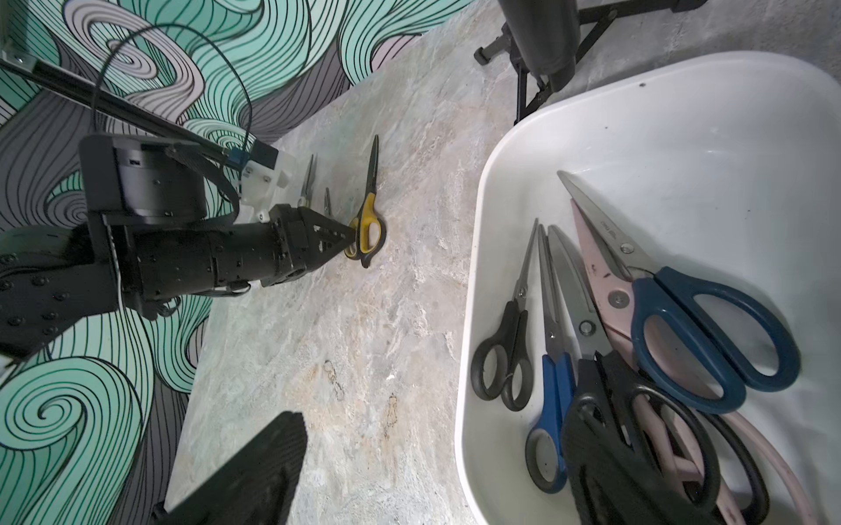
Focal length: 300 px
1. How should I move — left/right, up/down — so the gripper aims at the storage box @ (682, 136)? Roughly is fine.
right: 0.15 meters; up: 0.07 meters
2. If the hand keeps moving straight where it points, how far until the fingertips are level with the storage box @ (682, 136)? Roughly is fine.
0.13 meters
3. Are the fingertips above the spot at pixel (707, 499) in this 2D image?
yes
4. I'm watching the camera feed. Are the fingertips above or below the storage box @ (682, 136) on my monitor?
below
